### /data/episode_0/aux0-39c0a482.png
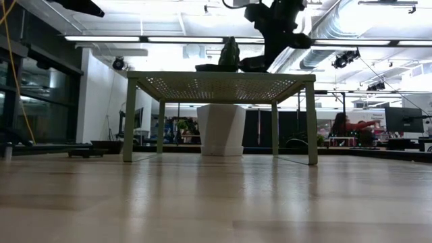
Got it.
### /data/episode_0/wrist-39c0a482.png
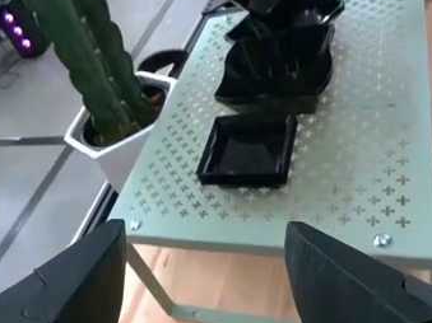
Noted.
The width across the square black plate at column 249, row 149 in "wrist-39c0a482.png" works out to 6.4 cm.
